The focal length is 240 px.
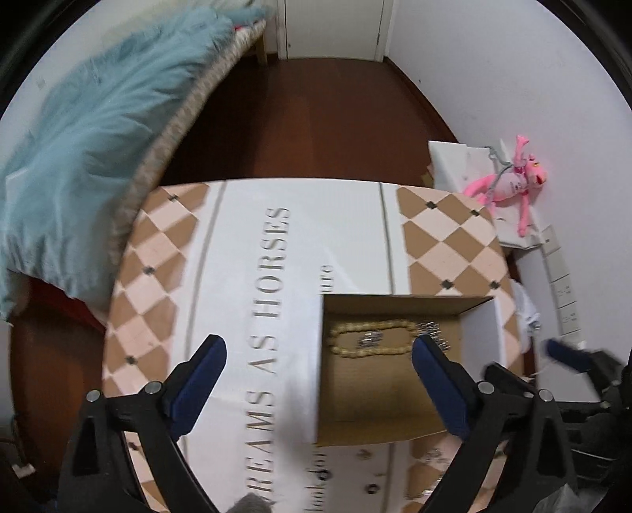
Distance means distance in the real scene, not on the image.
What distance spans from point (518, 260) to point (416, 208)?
72.1cm

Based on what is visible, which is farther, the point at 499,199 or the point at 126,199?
the point at 499,199

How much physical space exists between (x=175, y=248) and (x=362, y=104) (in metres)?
1.39

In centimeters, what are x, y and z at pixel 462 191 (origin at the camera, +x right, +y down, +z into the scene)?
(46.6, -24.8, 65.1)

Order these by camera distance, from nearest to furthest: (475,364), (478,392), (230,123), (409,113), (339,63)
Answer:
(478,392), (475,364), (230,123), (409,113), (339,63)

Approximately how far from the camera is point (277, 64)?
1470 millimetres

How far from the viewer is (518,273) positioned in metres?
0.68

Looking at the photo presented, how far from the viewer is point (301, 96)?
3.953ft

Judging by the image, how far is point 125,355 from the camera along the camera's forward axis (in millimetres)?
221

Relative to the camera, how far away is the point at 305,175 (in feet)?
3.04

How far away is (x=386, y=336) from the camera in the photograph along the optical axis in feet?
0.81

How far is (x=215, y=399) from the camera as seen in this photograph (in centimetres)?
21.4

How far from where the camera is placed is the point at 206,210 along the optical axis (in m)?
0.31

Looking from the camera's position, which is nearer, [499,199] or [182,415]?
[182,415]

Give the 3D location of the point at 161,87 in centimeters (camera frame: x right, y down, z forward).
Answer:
(-34.7, -40.2, 33.8)

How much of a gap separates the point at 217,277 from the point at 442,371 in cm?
25.3

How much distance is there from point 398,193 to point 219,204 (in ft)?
0.83
